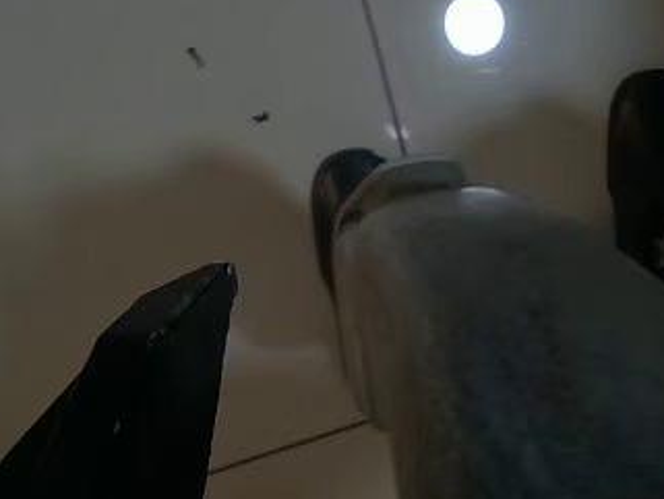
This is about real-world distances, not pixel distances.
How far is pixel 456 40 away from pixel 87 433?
554 mm

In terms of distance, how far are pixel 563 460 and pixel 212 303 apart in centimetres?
5.5

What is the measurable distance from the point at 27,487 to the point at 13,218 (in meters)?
0.546

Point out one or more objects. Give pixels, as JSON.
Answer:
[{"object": "floor tiles", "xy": [79, 30]}]

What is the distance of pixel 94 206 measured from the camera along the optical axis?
23.32 inches

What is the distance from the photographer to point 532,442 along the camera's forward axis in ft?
0.408

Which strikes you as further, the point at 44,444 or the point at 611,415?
the point at 611,415

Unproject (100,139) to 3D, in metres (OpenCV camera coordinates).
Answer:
(-0.153, -0.074, 0.584)

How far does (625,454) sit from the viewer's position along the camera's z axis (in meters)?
0.118

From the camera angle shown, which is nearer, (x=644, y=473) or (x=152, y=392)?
(x=152, y=392)

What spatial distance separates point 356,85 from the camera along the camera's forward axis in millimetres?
596

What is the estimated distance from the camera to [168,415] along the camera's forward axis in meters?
0.090

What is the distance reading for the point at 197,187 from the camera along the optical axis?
1.962 feet

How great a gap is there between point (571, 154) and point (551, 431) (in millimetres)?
531

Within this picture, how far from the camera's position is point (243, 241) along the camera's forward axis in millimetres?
610

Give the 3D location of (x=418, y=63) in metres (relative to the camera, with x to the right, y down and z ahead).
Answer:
(0.063, -0.134, 0.597)

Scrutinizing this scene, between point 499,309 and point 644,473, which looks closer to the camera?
point 644,473

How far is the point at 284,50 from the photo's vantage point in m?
0.586
